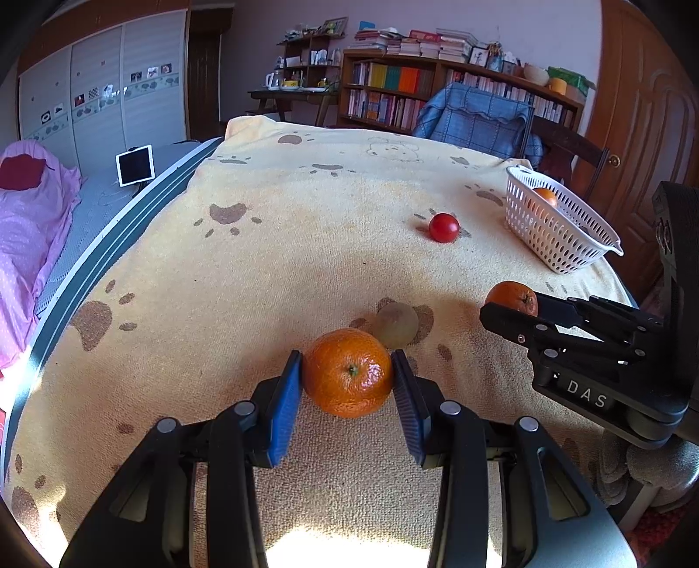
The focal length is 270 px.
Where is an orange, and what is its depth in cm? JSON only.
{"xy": [345, 371], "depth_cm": 10.2}
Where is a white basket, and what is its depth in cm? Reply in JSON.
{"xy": [569, 235], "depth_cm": 20.1}
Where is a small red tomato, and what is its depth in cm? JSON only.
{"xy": [445, 227], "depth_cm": 24.1}
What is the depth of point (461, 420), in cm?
6.9
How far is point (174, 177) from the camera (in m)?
0.333
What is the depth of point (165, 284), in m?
0.175
